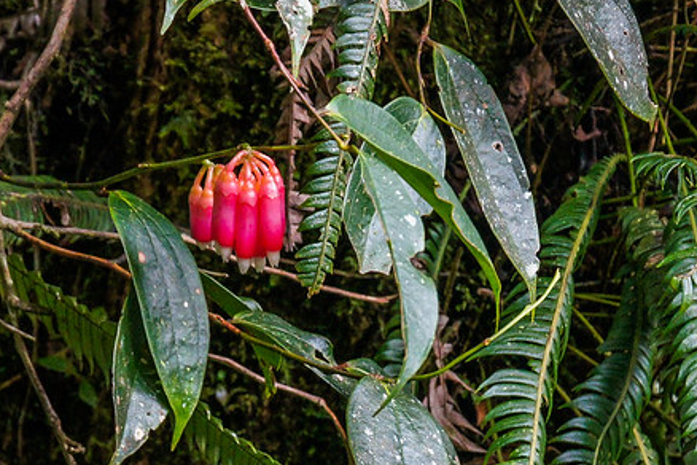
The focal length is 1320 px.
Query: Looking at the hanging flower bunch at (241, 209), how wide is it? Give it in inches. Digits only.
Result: 1.6
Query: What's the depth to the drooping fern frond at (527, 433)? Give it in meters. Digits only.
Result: 0.515
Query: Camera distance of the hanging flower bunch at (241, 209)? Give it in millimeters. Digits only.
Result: 472
